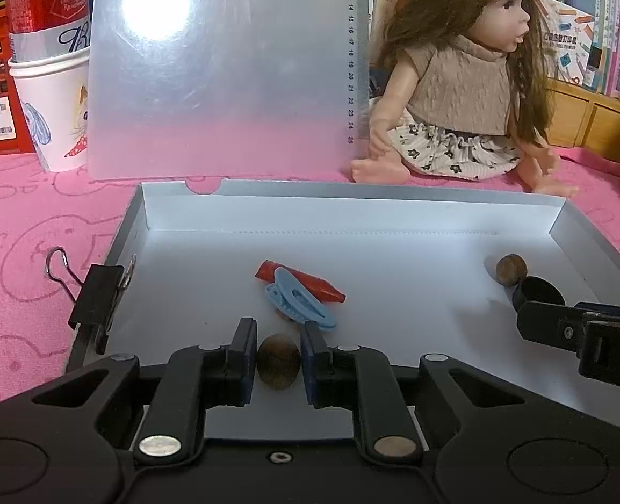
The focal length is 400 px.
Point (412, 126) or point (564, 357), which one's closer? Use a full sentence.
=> Looking at point (564, 357) and point (412, 126), what sits nearer the lens is point (564, 357).
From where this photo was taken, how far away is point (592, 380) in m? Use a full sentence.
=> The range from the camera to point (592, 380) is 0.173 meters.
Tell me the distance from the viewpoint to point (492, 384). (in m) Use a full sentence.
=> Along the camera's viewing axis, point (492, 384) is 0.081 meters out.
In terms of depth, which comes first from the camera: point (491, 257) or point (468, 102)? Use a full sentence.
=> Out of point (491, 257) and point (468, 102), closest to the camera is point (491, 257).
